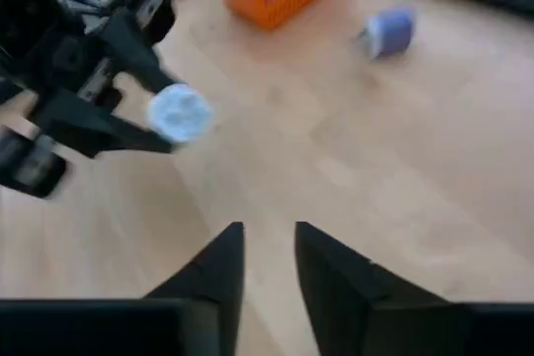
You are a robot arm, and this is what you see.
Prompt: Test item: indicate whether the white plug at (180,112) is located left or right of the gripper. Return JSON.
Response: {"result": "left"}

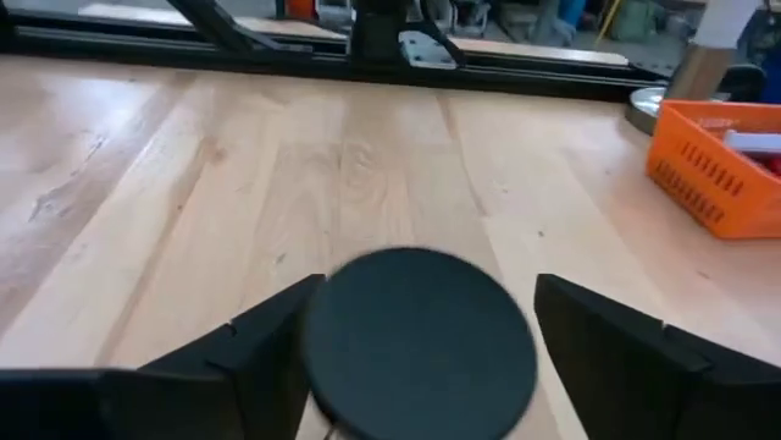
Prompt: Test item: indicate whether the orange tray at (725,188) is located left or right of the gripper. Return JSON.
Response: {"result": "right"}

